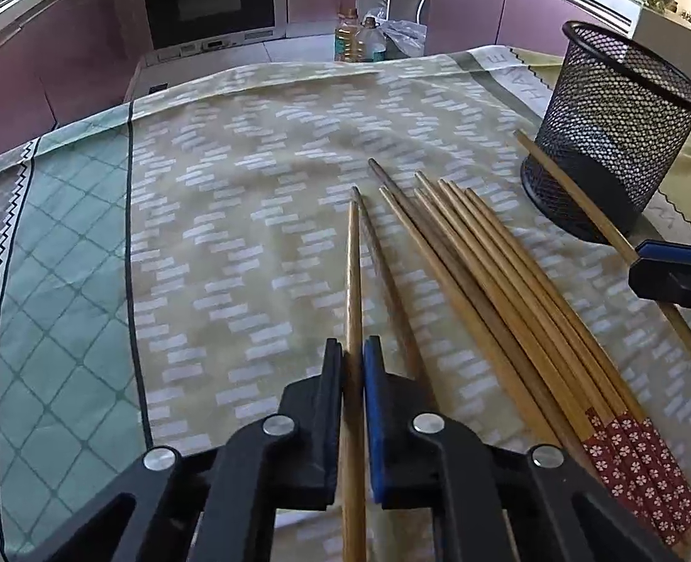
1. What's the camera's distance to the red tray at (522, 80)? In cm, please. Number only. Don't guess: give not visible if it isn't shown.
not visible
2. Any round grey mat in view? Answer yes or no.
No.
